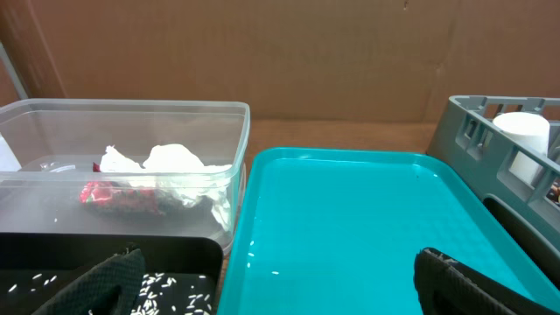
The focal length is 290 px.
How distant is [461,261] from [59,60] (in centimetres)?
78.6

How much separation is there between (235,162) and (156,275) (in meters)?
0.137

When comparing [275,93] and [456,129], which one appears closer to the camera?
[456,129]

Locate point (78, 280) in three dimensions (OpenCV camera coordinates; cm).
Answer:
(-4.7, 2.9, 6.6)

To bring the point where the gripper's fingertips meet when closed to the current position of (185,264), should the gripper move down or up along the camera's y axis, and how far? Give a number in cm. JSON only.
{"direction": "down", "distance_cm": 7.0}

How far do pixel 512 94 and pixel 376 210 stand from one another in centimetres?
47.1

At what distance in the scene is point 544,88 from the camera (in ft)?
1.901

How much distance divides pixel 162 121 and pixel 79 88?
0.374 metres

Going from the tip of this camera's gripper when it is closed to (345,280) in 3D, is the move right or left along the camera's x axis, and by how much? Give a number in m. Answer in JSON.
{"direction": "right", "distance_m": 0.064}

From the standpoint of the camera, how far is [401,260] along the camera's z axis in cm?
29.6

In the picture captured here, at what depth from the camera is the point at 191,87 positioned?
0.607m

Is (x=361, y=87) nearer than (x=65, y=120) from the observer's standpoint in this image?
No

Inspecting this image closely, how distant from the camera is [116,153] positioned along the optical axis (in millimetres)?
347

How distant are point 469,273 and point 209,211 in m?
0.271

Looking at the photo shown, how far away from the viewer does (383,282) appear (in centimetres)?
27.3

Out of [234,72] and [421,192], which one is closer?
[421,192]

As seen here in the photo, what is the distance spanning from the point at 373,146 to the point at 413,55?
0.678 feet

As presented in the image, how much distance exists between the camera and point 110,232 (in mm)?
314

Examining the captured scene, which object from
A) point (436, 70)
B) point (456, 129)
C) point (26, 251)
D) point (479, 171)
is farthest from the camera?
point (436, 70)

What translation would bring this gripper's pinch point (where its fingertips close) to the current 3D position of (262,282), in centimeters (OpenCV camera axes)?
(-1.5, 8.5, 17.7)

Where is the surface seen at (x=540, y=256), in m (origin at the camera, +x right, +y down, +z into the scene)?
(0.264, 0.100, 0.285)

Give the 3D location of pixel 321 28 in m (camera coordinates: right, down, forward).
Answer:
(0.079, -0.245, 0.534)

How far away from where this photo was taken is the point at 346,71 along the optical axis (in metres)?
0.574

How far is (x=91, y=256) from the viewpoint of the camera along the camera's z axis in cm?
27.6

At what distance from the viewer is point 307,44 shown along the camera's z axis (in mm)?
550

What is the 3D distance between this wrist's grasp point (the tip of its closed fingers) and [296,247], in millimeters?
225

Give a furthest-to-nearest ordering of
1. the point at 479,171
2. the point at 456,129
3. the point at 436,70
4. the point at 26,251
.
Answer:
the point at 436,70
the point at 456,129
the point at 479,171
the point at 26,251
